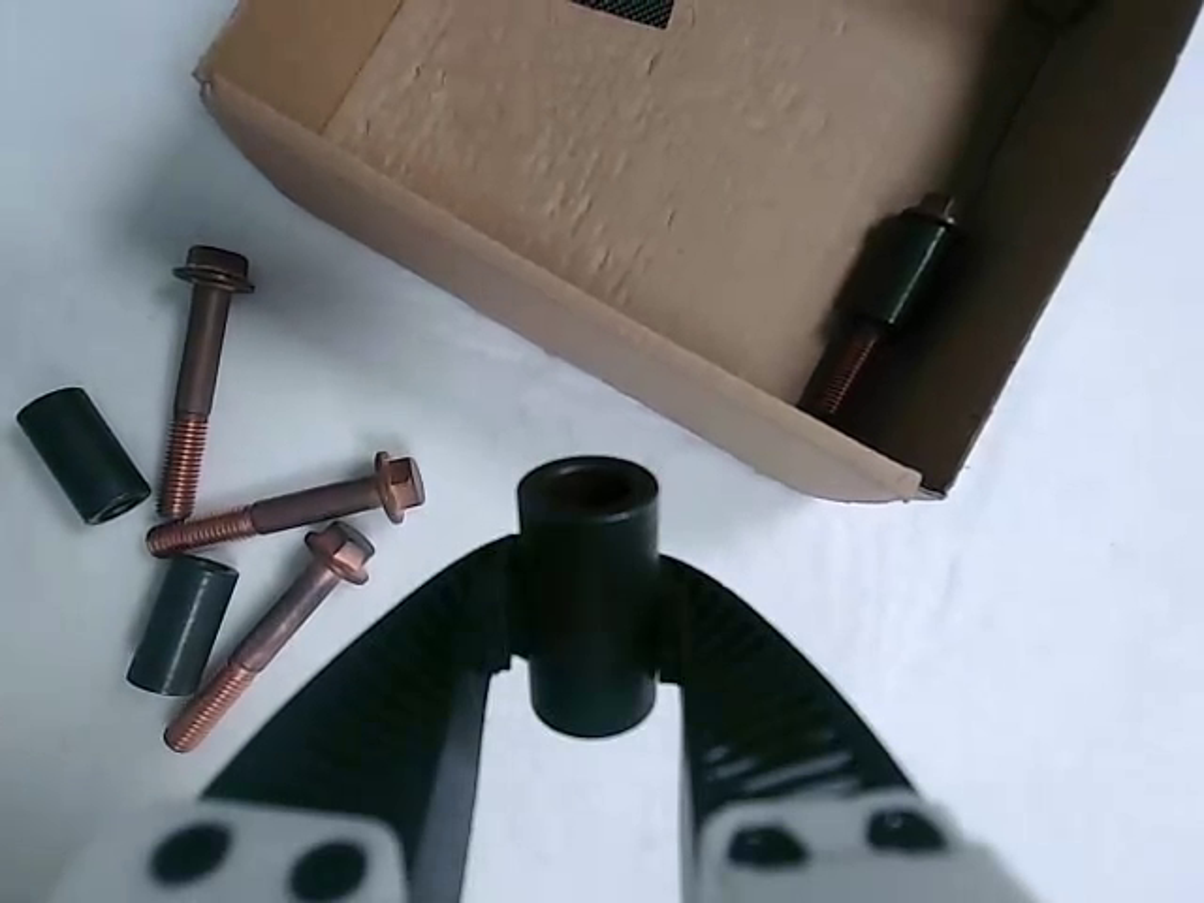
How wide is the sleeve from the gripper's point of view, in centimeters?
1.9 centimetres or so.
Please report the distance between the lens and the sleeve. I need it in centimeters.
12.3 centimetres, roughly.
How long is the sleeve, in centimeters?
Maybe 4.4 centimetres.
